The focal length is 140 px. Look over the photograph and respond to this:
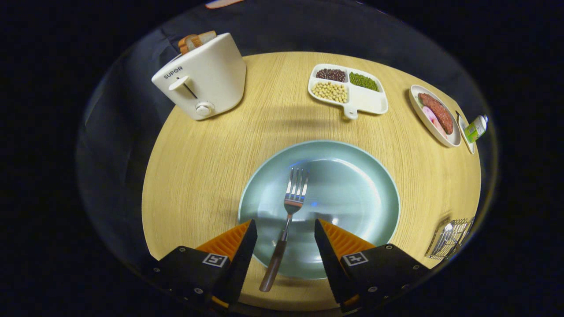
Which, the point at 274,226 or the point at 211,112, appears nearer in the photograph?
the point at 274,226

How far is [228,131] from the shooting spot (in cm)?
25.2

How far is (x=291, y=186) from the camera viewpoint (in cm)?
19.1

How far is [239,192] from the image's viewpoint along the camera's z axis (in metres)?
0.209

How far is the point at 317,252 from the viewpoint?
0.159 meters

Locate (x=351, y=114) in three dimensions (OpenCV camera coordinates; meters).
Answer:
(0.105, -0.091, 0.201)

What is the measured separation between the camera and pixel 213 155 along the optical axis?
239 millimetres

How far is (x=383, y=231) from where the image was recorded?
0.473ft

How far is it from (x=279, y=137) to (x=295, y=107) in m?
0.077

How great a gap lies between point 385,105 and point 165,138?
20.44 inches

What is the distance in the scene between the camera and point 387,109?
7.88 inches

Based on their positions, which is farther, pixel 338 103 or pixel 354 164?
pixel 338 103

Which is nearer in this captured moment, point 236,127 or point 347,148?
point 347,148

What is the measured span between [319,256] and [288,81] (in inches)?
15.07

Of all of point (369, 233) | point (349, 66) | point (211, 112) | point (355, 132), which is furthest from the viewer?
point (349, 66)

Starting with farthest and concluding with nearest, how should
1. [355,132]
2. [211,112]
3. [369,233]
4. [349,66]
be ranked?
[349,66] → [211,112] → [355,132] → [369,233]

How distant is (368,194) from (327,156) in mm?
86

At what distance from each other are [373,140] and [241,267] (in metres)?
0.259

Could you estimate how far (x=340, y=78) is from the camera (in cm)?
24.7

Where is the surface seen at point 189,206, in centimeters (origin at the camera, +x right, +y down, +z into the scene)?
(-17.5, 8.8, 21.1)

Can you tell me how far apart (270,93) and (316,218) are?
0.921 ft

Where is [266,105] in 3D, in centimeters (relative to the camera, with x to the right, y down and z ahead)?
(-3.8, -13.4, 26.1)

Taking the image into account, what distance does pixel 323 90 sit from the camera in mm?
238
